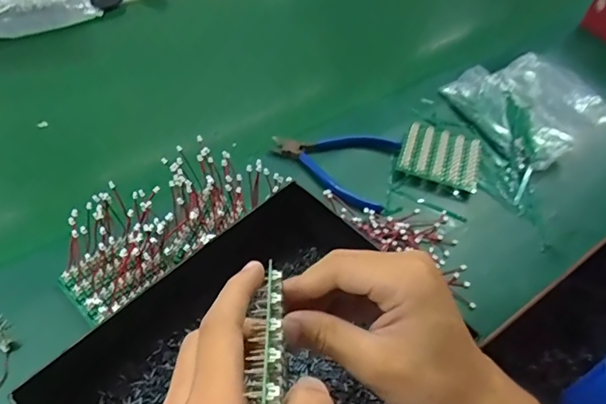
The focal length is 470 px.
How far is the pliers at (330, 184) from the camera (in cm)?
51.9
